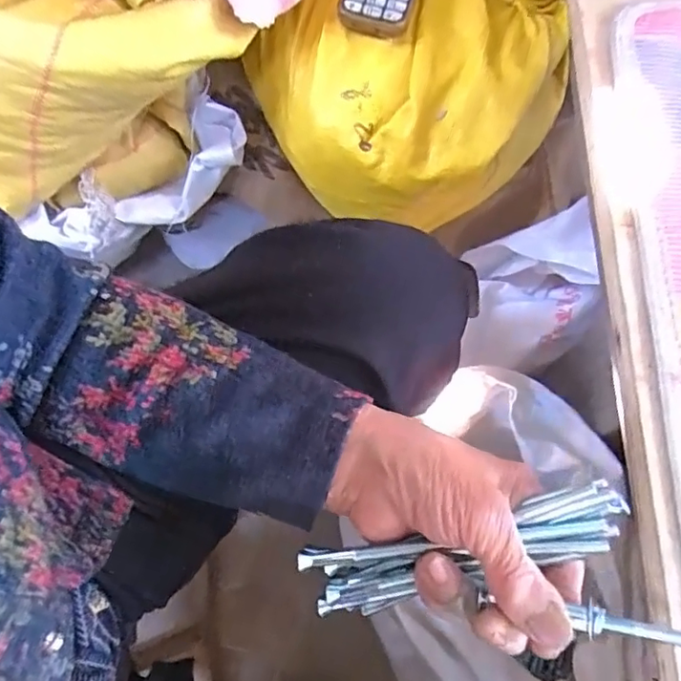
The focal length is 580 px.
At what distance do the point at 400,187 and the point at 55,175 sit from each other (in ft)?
1.023

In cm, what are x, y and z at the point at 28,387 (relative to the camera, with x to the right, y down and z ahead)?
(-16.8, 2.5, 31.7)

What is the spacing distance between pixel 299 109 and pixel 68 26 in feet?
0.593

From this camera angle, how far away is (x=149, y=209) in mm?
575

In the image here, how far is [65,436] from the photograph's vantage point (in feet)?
1.072

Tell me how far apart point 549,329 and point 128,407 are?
1.434 ft

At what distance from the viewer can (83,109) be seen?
0.457 metres

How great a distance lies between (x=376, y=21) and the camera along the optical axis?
458mm

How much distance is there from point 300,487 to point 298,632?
1.668 feet

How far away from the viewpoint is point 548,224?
1.802 ft

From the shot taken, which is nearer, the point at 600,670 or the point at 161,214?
the point at 600,670

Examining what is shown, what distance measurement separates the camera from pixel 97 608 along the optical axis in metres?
0.360

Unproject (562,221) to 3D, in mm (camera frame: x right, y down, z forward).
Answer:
(209, -113, 540)

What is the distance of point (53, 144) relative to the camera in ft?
1.610

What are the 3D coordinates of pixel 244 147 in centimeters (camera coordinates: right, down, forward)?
(-9.0, -18.2, 54.6)

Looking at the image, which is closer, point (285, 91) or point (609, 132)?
point (609, 132)

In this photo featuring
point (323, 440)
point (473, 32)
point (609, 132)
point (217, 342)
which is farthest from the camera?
point (473, 32)

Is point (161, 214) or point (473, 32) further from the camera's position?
point (161, 214)

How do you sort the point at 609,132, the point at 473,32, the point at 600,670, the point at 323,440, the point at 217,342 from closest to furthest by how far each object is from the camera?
1. the point at 323,440
2. the point at 217,342
3. the point at 609,132
4. the point at 600,670
5. the point at 473,32

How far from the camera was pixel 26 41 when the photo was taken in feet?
1.365

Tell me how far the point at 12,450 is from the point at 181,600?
52.4cm

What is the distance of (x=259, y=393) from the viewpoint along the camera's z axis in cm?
30.1

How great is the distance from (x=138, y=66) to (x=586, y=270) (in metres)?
0.397
